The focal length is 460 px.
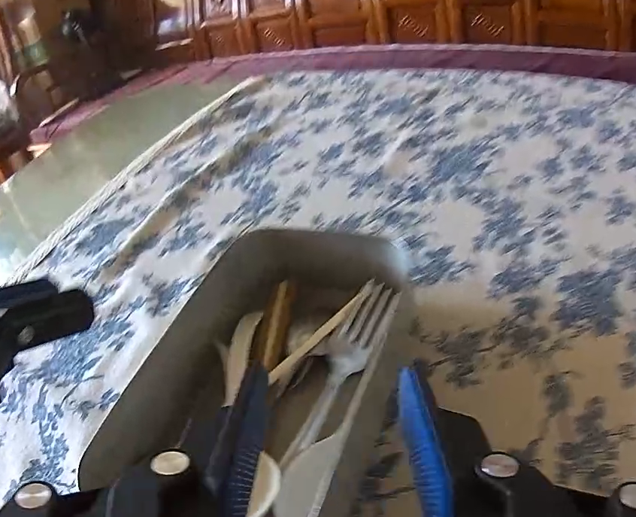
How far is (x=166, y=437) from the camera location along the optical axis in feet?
0.81

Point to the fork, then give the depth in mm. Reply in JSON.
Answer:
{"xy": [358, 336], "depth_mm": 276}

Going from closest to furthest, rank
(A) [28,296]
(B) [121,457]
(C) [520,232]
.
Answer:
(A) [28,296], (B) [121,457], (C) [520,232]

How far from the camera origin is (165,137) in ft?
2.16

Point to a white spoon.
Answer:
(315, 469)

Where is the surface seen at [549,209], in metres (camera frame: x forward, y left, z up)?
(0.351, -0.192, 0.041)

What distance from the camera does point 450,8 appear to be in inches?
44.94

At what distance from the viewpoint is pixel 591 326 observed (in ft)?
0.83

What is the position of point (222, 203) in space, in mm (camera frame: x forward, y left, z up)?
(465, 98, 56)

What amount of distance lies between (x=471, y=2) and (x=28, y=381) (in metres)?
1.31

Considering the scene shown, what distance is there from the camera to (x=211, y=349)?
28.9cm

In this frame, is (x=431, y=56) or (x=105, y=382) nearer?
(x=105, y=382)

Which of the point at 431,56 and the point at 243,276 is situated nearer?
the point at 243,276

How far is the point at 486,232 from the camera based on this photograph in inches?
13.60

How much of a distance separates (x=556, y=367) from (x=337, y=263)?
155 millimetres

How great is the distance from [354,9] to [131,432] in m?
1.37

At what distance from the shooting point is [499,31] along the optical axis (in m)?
1.11

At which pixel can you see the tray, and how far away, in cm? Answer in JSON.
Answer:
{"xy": [156, 363], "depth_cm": 24.3}

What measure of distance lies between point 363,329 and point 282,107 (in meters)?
0.46

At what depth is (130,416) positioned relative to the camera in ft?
0.73
